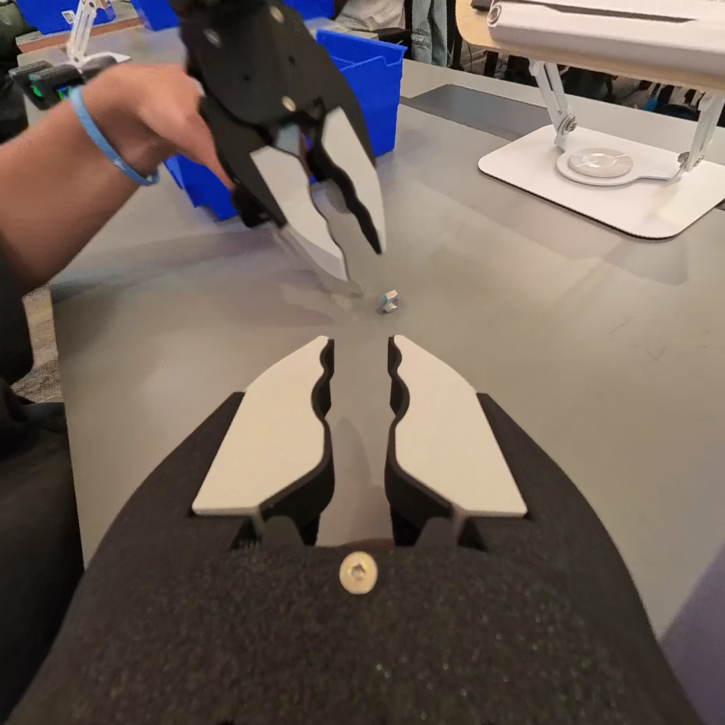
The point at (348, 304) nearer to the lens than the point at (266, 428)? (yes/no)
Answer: No
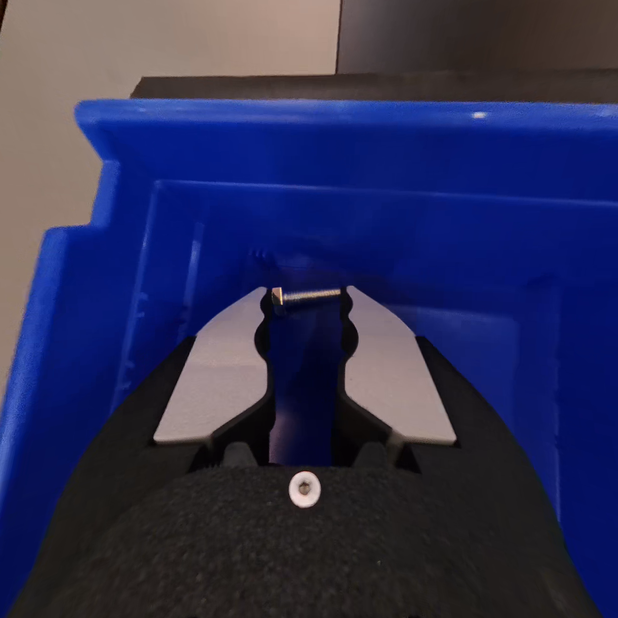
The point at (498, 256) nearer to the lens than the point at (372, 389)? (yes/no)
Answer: No
